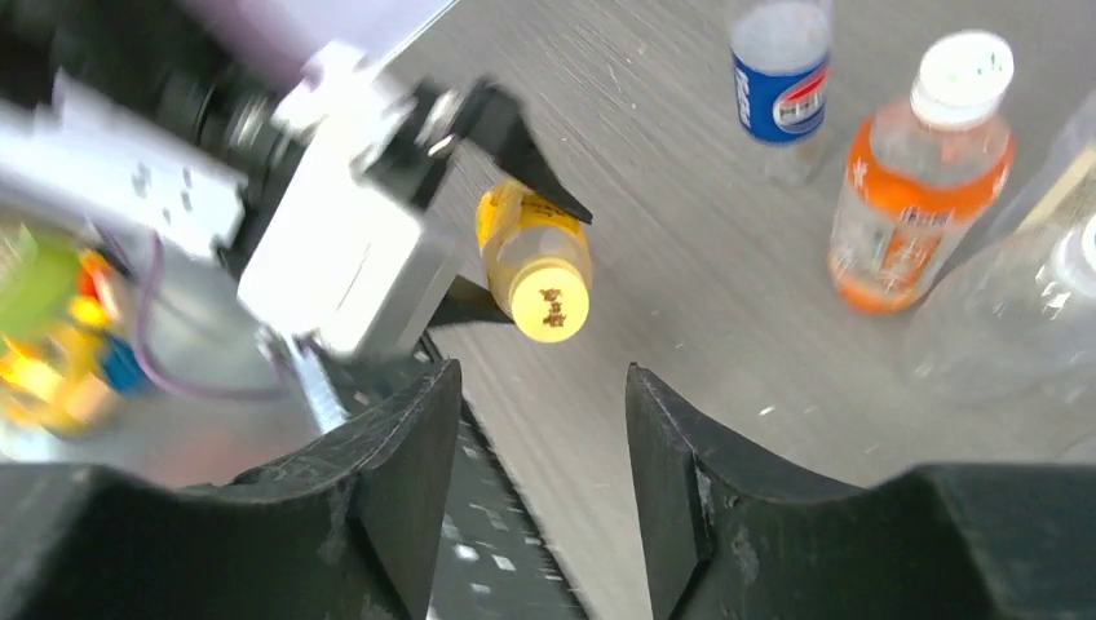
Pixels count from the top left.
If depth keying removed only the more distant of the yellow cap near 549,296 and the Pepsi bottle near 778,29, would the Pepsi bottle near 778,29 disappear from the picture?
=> Yes
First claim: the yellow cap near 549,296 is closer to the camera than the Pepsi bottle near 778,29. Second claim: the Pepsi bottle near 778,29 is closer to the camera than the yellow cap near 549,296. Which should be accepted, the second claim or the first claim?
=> The first claim
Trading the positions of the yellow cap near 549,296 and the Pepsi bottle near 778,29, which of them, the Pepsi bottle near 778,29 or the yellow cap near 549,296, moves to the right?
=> The yellow cap
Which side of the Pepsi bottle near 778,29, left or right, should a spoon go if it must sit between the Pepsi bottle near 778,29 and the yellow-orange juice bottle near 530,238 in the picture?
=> Left
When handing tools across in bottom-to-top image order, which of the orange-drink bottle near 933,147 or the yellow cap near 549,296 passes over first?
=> The yellow cap
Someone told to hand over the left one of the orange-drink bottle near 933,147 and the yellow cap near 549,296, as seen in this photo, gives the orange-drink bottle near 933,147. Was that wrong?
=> Yes
